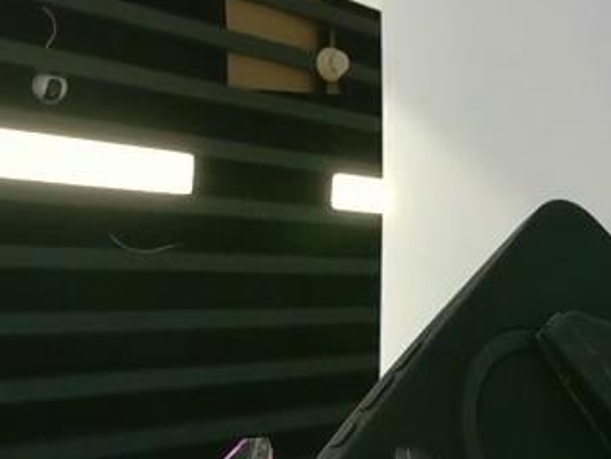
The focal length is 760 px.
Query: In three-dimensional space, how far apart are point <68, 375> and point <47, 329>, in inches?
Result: 5.1 inches
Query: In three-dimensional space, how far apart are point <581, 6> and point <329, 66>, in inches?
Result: 65.8 inches
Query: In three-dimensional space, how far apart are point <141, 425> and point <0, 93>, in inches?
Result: 34.9 inches
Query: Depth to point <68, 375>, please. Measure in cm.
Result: 182.2 centimetres
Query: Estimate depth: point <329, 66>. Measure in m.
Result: 2.285 metres
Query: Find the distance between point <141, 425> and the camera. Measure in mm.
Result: 1964 millimetres
